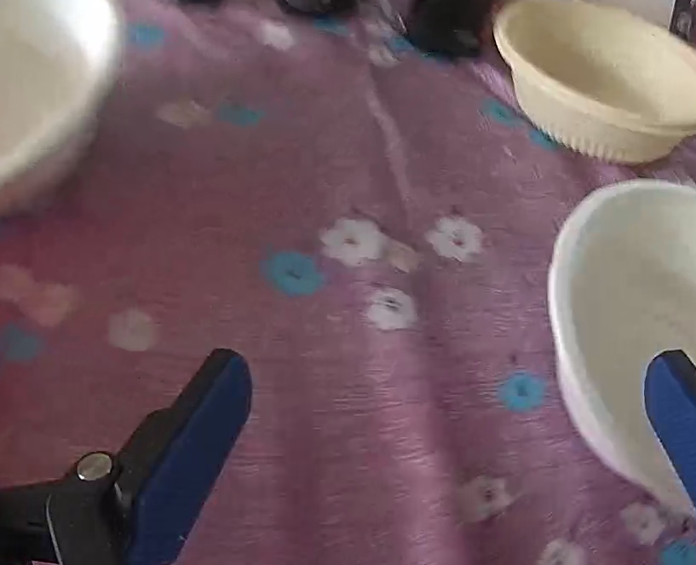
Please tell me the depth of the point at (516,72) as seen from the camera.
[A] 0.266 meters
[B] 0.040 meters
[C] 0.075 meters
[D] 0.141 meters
A
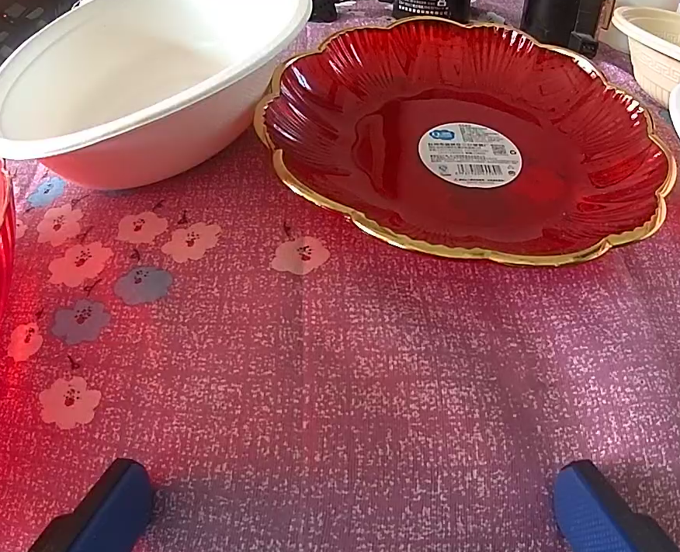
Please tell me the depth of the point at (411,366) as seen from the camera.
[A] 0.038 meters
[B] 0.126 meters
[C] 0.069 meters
B
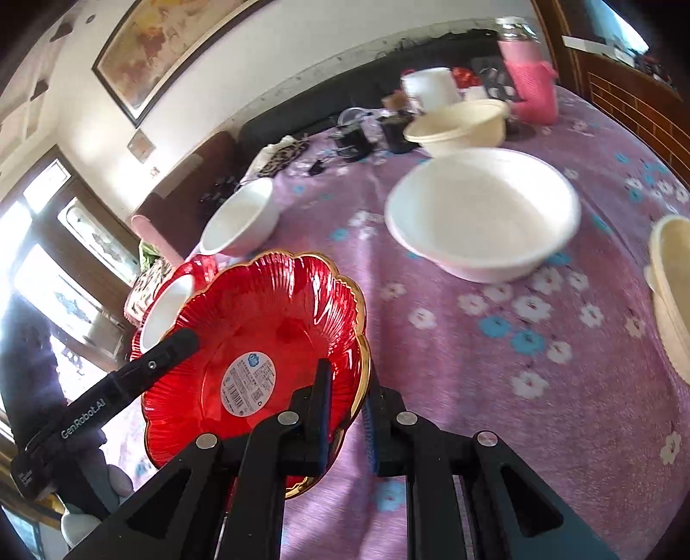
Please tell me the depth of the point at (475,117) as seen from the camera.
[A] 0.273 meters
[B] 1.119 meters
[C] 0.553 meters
A
